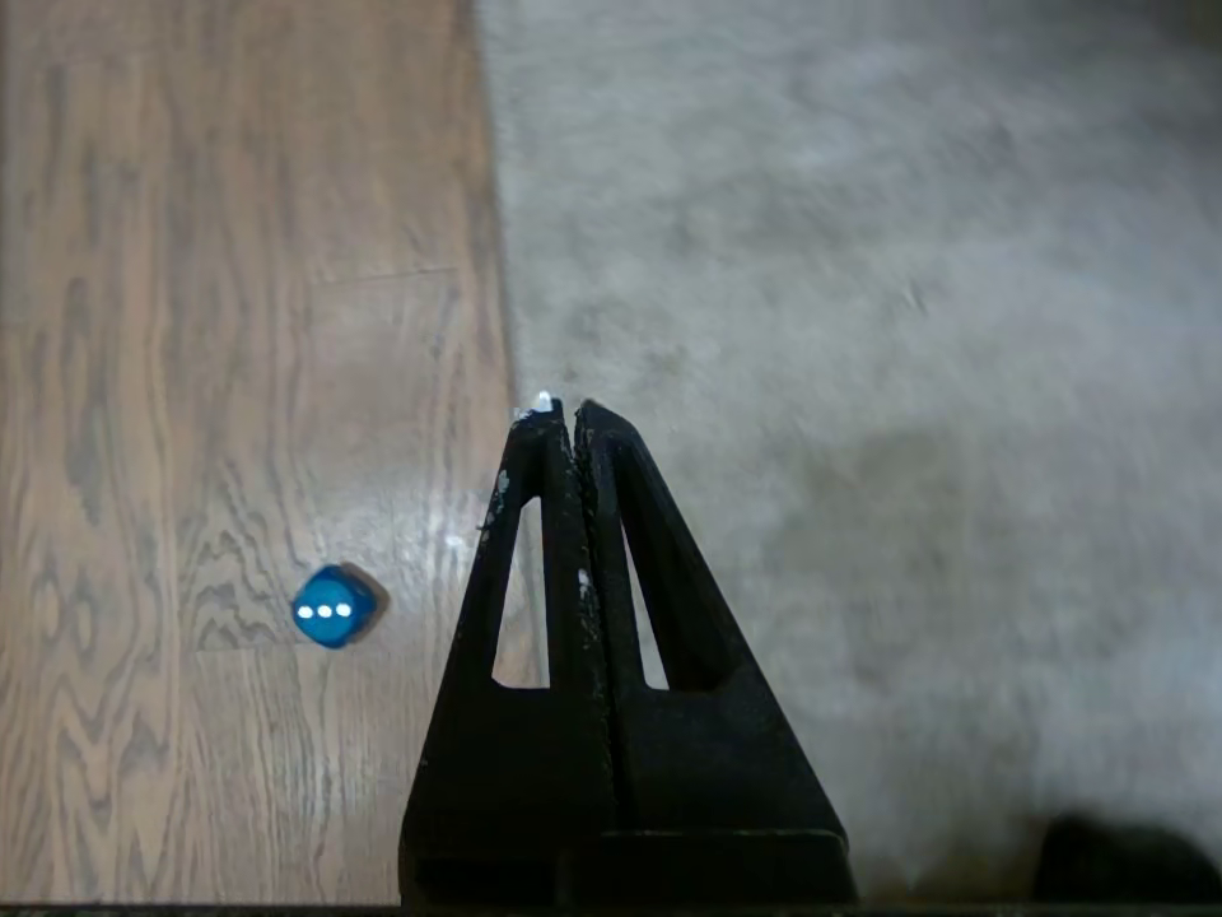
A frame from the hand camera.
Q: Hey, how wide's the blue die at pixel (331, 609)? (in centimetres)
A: roughly 5.3 centimetres
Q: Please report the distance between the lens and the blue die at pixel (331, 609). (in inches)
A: Maybe 24.2 inches.
